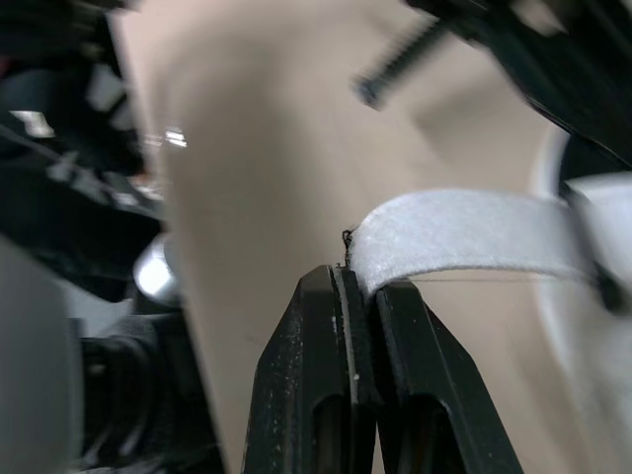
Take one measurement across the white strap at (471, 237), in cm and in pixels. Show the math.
Physical size ≈ 4.9 cm
Edges: (349, 249), (569, 229)
Size in the image = √((569 - 349)² + (249 - 229)²) = 221 px
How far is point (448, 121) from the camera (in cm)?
16.0
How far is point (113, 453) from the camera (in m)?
0.224
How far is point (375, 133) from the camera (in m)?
0.174
